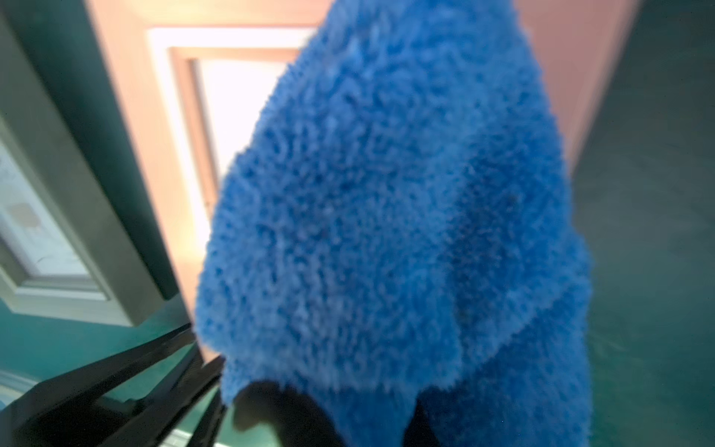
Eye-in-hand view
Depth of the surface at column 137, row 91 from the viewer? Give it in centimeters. About 8.9 centimeters.
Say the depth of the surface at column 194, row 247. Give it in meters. About 0.117 meters.
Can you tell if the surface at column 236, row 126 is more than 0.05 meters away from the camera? Yes.
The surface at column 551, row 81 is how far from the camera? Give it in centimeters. About 7.4 centimeters.
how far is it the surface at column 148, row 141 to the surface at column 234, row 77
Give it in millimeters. About 42 millimeters.
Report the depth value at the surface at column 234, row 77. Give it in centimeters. About 8.9 centimeters.
